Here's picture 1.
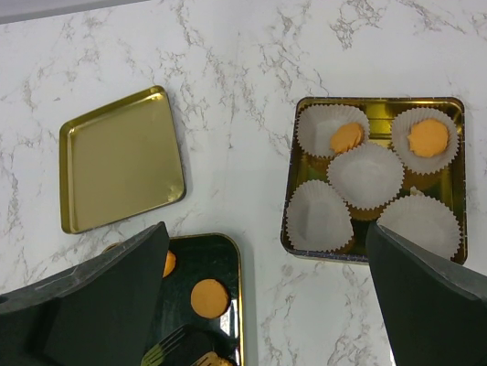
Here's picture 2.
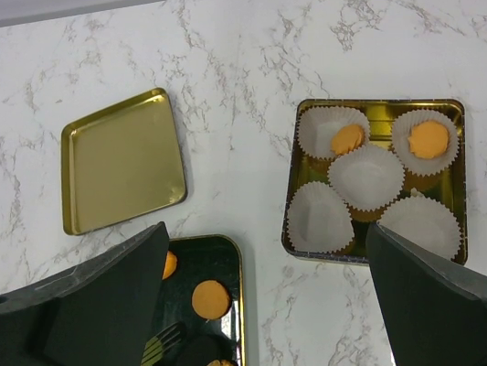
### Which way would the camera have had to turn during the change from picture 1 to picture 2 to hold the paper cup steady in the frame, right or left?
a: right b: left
a

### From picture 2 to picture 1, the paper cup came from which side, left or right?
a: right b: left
a

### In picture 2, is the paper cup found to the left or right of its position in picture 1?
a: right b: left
a

